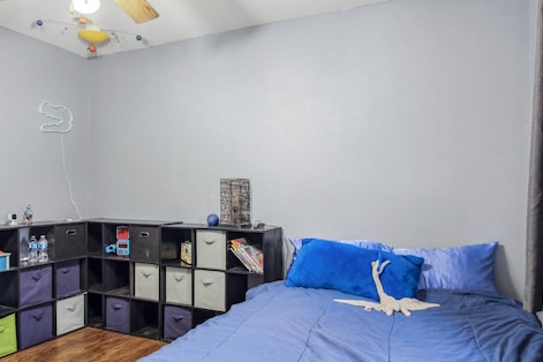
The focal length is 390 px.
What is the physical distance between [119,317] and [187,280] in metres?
0.74

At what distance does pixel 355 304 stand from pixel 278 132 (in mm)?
1458

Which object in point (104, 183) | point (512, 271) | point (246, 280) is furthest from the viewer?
point (104, 183)

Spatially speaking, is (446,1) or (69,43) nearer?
(446,1)

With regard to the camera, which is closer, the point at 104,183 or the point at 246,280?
the point at 246,280

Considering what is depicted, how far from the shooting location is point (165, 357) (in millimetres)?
1425

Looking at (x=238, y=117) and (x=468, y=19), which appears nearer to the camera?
(x=468, y=19)

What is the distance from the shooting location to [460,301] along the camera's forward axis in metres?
2.10

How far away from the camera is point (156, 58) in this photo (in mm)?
3506

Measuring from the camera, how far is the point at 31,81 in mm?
3285

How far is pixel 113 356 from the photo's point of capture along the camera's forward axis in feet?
8.90

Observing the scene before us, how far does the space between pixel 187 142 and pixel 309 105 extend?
1.13 meters

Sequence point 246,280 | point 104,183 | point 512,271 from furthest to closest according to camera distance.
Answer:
point 104,183
point 246,280
point 512,271

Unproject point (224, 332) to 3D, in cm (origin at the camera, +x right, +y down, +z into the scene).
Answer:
(-20, 65, 168)

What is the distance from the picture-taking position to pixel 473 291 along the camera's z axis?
7.39ft

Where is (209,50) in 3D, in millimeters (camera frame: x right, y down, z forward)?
(-526, -1103, 3284)

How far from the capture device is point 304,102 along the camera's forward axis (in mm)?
2932

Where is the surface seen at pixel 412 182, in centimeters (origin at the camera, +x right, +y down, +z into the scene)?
(94, 1, 262)

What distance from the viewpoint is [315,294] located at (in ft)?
7.36

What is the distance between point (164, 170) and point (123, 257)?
82 cm

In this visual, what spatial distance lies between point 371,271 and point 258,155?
1.29 meters

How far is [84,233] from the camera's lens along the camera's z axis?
3312 millimetres

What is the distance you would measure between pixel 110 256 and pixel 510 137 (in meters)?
3.09
